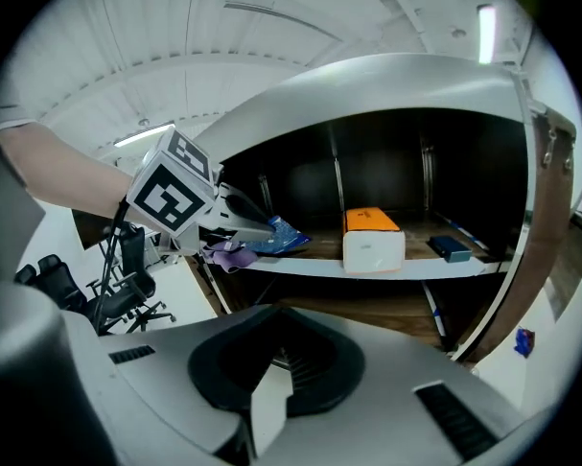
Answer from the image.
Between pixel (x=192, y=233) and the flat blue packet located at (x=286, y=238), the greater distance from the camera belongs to the flat blue packet located at (x=286, y=238).
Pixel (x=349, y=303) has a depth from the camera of 505 mm.
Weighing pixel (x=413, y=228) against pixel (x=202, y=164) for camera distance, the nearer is pixel (x=202, y=164).
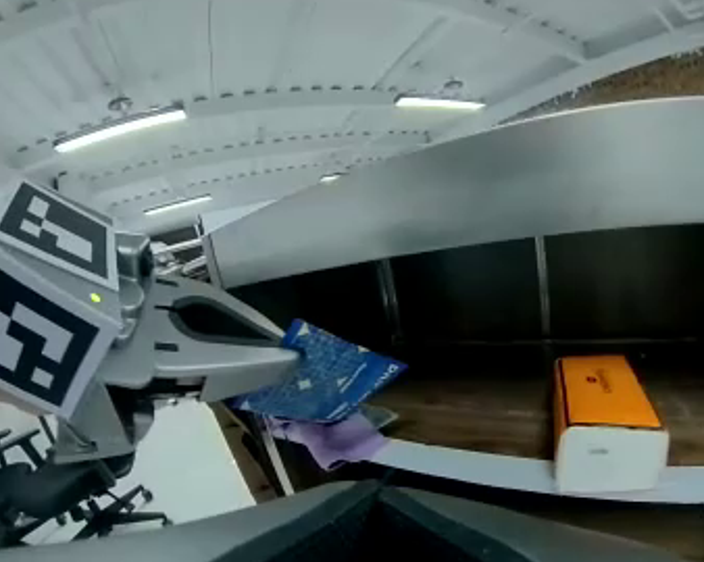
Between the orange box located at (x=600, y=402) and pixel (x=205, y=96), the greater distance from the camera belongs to pixel (x=205, y=96).
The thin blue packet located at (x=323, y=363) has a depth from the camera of 235 mm.
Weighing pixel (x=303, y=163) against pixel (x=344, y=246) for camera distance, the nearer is pixel (x=344, y=246).
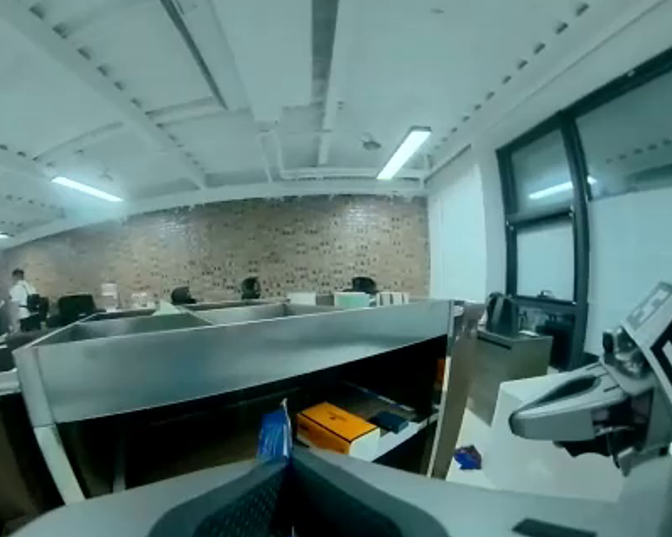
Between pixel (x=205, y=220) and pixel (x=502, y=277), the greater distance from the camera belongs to pixel (x=205, y=220).
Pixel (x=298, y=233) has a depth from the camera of 3718 mm.
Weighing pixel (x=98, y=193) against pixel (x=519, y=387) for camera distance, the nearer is pixel (x=519, y=387).
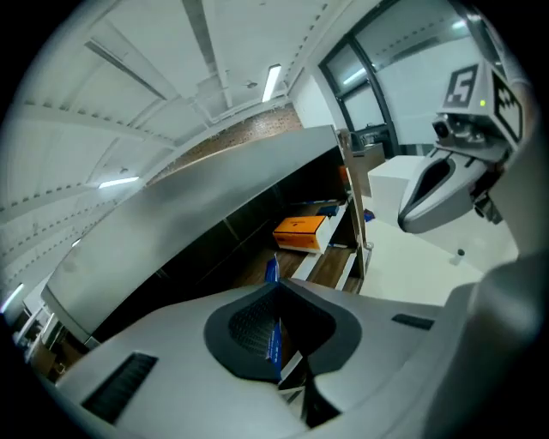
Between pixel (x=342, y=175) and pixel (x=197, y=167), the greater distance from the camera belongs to pixel (x=342, y=175).
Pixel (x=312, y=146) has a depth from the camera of 285 mm.
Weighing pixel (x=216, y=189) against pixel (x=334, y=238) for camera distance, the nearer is pixel (x=216, y=189).
